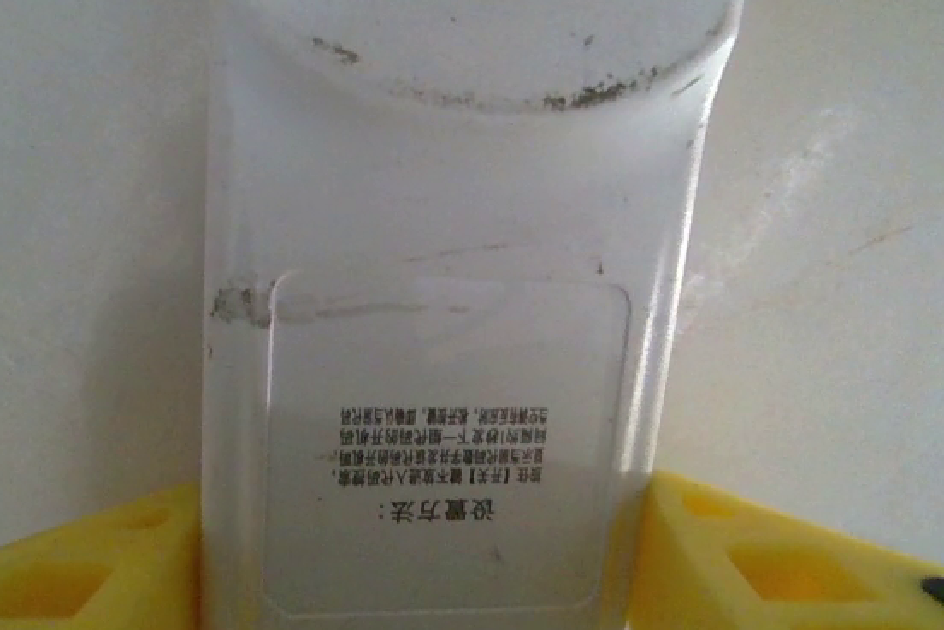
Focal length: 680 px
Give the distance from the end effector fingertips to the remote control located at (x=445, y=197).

5 cm.

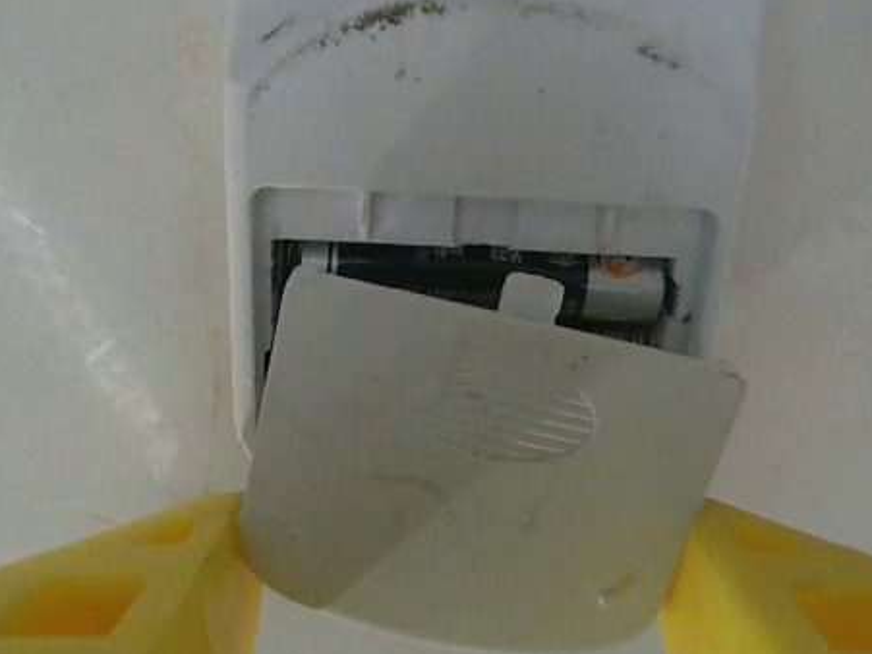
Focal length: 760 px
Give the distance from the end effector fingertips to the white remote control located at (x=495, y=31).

6 cm.

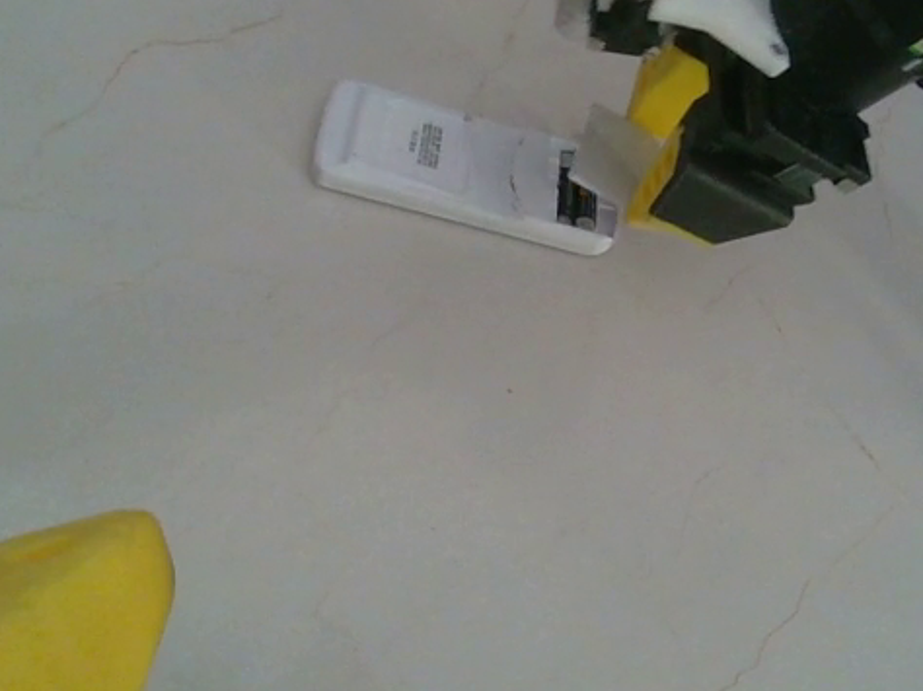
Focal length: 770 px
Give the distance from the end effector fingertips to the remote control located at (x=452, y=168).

26 cm.

